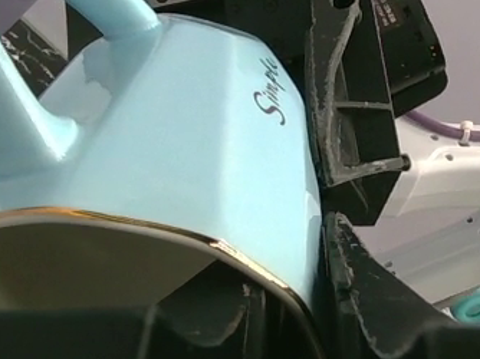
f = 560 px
lateral correction for the light blue mug (cm; positive means right): -2.7
